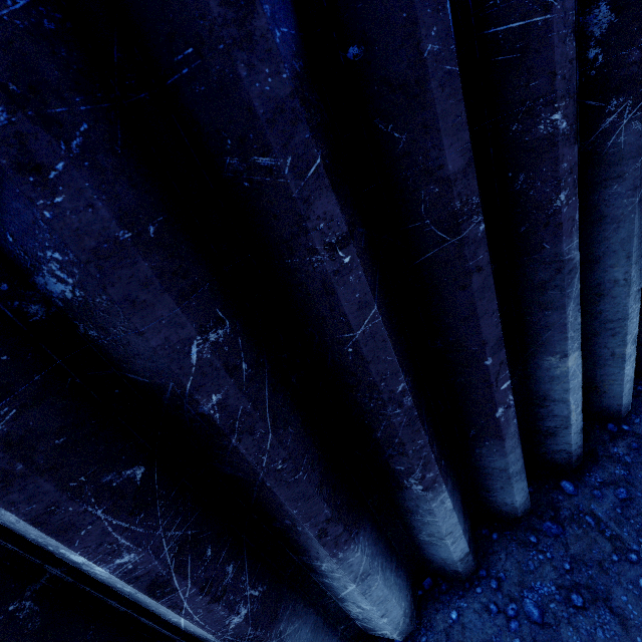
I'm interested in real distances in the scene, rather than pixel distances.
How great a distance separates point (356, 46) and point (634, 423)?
276 cm

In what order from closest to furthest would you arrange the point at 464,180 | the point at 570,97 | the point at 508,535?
the point at 464,180, the point at 570,97, the point at 508,535

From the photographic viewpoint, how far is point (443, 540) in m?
1.72

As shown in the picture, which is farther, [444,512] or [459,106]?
[444,512]

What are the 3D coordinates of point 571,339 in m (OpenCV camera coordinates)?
(1.26, 0.09, 1.61)

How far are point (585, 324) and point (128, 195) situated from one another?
90.8 inches

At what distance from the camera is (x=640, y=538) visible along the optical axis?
179cm

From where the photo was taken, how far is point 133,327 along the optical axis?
0.78 metres

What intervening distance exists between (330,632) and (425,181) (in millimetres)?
2260

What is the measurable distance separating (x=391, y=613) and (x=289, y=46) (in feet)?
8.04

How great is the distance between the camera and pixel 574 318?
1.56 m

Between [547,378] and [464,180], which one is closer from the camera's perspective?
[464,180]

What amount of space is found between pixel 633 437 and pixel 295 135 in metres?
2.75

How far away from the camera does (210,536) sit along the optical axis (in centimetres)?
118

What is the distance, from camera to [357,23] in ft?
2.82

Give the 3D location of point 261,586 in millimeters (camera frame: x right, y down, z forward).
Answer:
(-252, 1120, 1355)

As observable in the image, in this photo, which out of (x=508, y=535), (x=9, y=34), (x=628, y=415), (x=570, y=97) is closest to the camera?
(x=9, y=34)

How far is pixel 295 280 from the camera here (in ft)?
3.24

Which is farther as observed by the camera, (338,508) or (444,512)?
(444,512)

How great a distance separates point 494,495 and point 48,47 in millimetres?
2592

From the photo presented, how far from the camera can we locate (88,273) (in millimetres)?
709

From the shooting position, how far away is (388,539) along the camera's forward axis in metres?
1.72

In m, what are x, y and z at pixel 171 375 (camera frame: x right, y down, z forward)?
(-0.40, 0.15, 0.86)
